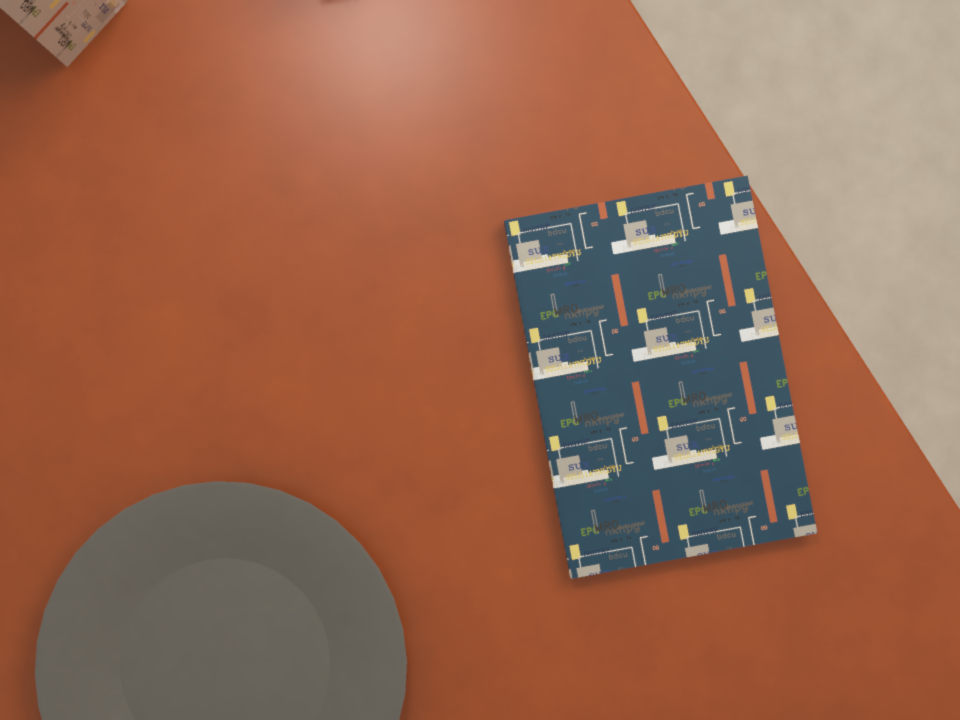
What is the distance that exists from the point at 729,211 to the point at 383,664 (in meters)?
0.374

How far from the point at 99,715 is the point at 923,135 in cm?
120.4

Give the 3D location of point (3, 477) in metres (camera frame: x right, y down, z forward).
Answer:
(-0.316, 0.078, 1.011)

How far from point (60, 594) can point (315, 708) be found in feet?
0.595

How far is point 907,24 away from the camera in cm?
178.7

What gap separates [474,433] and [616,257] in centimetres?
15.0

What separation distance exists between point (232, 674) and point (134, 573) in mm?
92

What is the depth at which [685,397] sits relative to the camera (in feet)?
3.286

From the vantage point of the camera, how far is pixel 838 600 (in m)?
1.006

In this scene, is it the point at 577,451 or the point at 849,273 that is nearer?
the point at 577,451

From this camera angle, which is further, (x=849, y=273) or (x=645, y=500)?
(x=849, y=273)

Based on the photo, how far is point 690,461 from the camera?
3.279 ft

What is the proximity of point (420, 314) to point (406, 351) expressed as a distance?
0.087 feet

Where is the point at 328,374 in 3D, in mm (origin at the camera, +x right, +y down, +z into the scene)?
(-101, 10, 1014)

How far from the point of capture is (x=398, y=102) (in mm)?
1023

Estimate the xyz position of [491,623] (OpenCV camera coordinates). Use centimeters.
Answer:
(0.8, 17.4, 100.5)

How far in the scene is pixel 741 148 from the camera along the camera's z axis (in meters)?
1.780

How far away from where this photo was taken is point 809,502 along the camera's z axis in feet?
3.274

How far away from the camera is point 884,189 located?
1.777m

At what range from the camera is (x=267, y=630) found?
100.2 centimetres
